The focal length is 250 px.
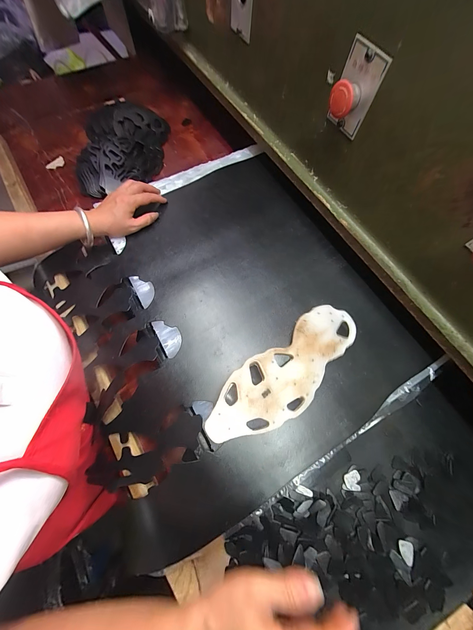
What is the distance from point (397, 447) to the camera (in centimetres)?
40.1

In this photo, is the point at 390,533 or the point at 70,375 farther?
the point at 390,533

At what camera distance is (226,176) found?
535mm

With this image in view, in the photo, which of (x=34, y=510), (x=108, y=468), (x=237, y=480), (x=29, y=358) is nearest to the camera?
(x=34, y=510)

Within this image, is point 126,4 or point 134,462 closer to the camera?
point 134,462

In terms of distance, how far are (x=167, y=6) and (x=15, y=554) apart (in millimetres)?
877

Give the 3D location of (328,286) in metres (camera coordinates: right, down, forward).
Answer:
(0.169, -0.052, 0.451)

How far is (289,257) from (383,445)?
35.8cm

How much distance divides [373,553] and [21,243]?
2.302 ft

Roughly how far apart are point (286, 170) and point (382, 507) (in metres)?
0.597

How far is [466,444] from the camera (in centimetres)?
41.4

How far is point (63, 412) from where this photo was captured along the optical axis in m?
0.242

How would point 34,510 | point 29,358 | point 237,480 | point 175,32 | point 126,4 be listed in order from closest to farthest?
point 34,510, point 29,358, point 237,480, point 175,32, point 126,4

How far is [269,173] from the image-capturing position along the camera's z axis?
0.518 metres

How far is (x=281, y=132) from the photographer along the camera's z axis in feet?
1.649

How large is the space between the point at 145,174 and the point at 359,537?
76.7cm

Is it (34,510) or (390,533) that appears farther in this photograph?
(390,533)

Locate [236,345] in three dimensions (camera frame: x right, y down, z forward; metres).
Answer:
(0.000, 0.050, 0.404)

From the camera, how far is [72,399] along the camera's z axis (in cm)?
25.8

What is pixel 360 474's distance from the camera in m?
0.388

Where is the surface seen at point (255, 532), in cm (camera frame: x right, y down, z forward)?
(2.7, 31.4, 35.6)

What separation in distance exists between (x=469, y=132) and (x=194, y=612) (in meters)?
0.534

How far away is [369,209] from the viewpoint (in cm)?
40.5
